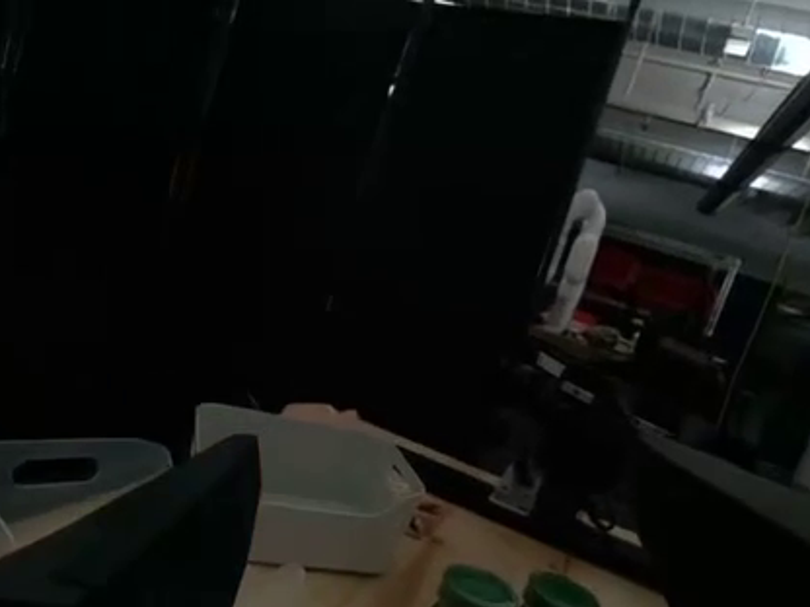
Prompt: Say the move that gets the fingers lined up with the lid at (563, 604).
Response: Right by 9.0 cm, down by 20.6 cm.

Prompt: With 9 cm more along my pointing direction, would I still be short of the lid at (563, 604)?
Response: Yes.

